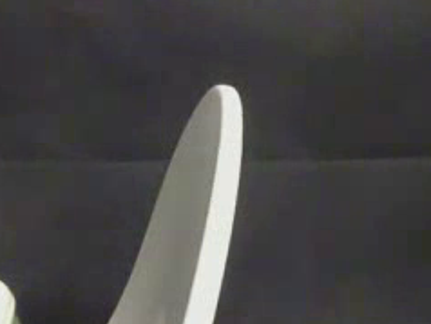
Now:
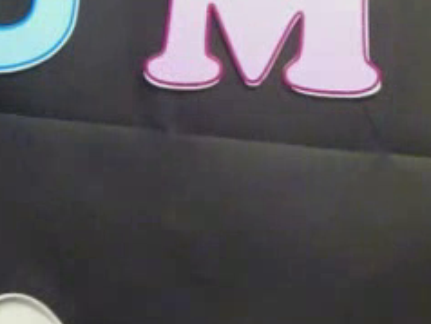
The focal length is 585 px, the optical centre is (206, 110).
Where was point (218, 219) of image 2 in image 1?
[132, 4]
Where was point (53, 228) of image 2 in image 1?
out of view
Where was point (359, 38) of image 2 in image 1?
out of view
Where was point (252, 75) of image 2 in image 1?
out of view
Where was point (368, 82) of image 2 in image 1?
out of view
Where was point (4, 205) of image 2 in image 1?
out of view
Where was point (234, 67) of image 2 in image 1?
out of view
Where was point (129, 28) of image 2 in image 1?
out of view
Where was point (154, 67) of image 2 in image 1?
out of view
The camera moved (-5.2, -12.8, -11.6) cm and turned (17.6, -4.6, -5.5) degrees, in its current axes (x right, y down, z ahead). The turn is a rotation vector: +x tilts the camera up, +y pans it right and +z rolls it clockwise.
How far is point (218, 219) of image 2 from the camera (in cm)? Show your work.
In image 1: (132, 4)
Lens distortion: too large to triangulate
Depth by eye ≈ 92.1 cm
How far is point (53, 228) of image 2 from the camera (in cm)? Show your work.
In image 1: out of view, so can't triangulate
Depth by eye ≈ 92.3 cm
